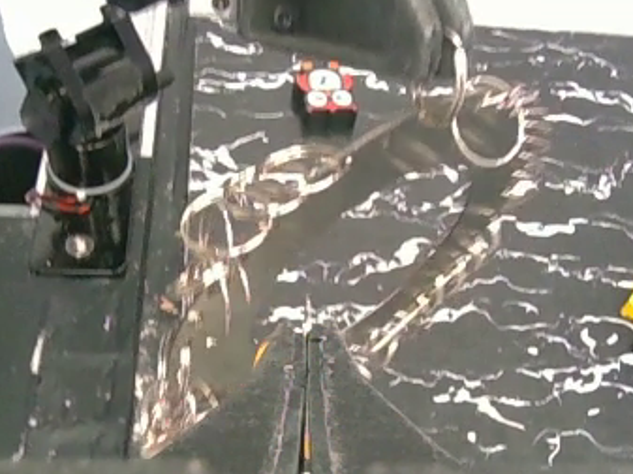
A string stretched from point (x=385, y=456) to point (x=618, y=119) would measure 29 inches.
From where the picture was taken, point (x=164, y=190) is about 24 inches away.
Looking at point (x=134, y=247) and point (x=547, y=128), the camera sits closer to point (x=134, y=247).
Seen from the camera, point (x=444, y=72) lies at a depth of 7 inches.
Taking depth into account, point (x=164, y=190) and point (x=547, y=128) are 15 inches apart.
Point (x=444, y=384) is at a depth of 20 inches.
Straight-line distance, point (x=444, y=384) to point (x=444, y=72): 15 inches.
